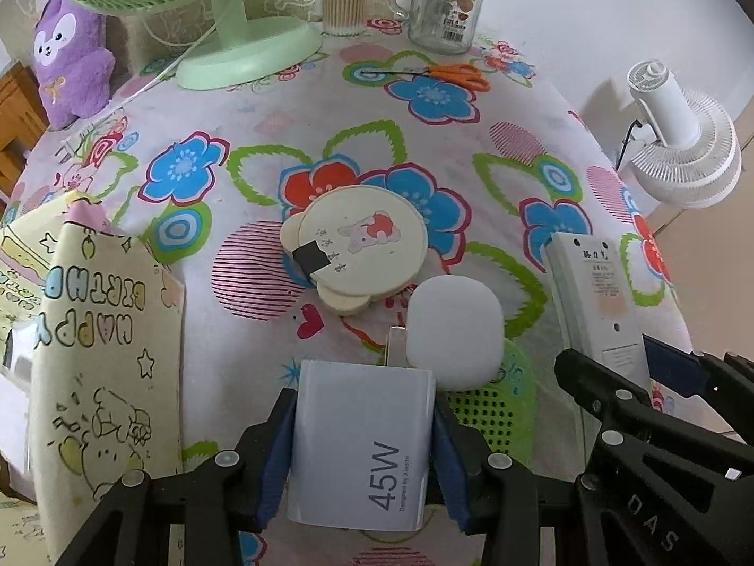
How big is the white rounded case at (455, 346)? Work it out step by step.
True size ≈ 5.3 cm
Edge pixels: (454, 391), (457, 275)
Apparent size = √((457 − 454)² + (391 − 275)²) = 116 px
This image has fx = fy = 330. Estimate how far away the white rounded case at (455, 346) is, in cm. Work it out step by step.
Distance = focal length × true size / apparent size = 330 × 5.3 / 116 = 15.1 cm
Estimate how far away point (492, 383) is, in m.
0.149
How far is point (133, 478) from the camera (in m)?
0.063
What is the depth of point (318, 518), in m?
0.088
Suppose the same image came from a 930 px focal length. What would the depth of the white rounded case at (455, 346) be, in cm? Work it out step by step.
Distance = focal length × true size / apparent size = 930 × 5.3 / 116 = 42.5 cm
